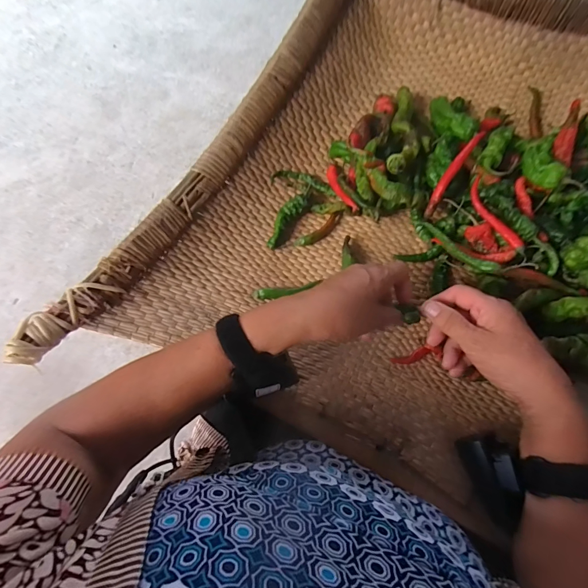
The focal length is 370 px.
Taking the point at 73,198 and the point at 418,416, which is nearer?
the point at 418,416

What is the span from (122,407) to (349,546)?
0.592 ft

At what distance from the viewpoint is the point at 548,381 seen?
0.286m

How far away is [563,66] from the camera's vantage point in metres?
0.486

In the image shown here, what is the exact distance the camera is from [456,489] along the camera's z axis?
0.339m

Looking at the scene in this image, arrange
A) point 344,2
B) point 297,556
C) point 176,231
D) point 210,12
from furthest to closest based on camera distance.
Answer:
point 210,12, point 344,2, point 176,231, point 297,556

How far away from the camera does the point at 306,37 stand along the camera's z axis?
1.583ft

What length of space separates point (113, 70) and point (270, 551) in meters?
1.801

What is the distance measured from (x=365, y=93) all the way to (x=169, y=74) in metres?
1.184

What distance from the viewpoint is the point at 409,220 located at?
0.482 meters

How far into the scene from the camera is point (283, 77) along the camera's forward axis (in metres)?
0.480

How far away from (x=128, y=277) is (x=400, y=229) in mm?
341

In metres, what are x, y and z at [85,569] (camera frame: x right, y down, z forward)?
(-0.112, 0.148, 0.196)

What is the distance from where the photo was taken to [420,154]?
1.570 feet

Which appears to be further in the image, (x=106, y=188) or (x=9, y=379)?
(x=106, y=188)

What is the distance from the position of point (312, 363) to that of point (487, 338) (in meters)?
0.174

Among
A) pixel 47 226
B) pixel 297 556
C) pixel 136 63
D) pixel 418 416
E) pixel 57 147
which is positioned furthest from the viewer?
pixel 136 63

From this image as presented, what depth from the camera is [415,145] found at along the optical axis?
0.470m

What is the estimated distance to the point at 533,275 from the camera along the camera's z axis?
0.398m

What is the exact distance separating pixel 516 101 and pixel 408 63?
0.165 metres

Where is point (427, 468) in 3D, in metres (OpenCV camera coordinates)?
(0.126, 0.165, 0.345)

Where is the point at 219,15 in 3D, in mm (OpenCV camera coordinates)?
(-331, -1232, 1619)
